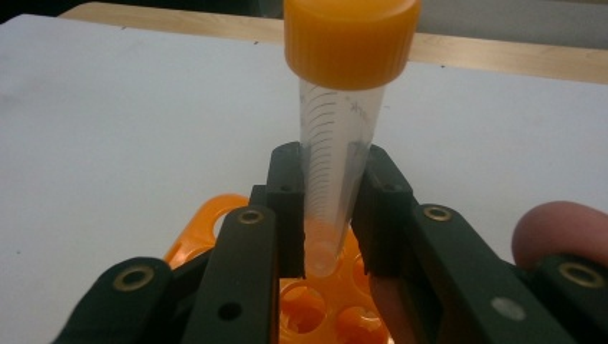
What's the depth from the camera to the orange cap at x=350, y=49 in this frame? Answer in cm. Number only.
4.3

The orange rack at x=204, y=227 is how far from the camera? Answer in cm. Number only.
14.6

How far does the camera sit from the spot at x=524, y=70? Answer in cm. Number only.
31.7

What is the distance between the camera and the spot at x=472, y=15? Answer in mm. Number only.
1591

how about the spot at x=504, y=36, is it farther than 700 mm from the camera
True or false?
true

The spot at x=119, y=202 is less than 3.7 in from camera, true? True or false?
false

